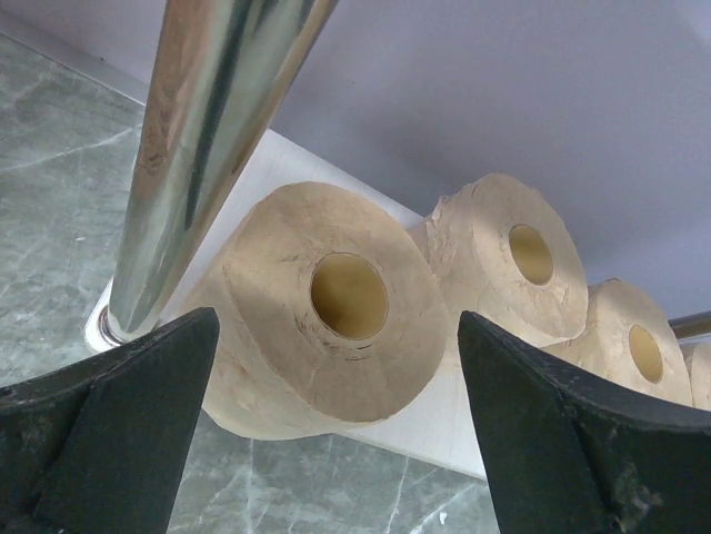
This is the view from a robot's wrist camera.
What's the camera's distance to the hollow core at (x=322, y=323)? A rough figure will do.
I'd estimate 7 in.
What's the camera's distance to the spot at pixel (x=203, y=483)? A rough figure will do.
I'd estimate 11 in.
What's the camera's distance to the spot at pixel (x=677, y=392)? A rough figure will do.
I'd estimate 12 in.
What's the camera's distance to the spot at pixel (x=103, y=164)? A rough figure will do.
I'd estimate 13 in.
What's the camera's distance to the spot at pixel (x=608, y=220)? A rough figure will do.
I'd estimate 18 in.
What's the camera's distance to the spot at pixel (x=704, y=335)? A rough figure will do.
I'd estimate 16 in.
Need depth of the spot at pixel (x=546, y=45) from the camera. A rough figure will do.
About 12 in.
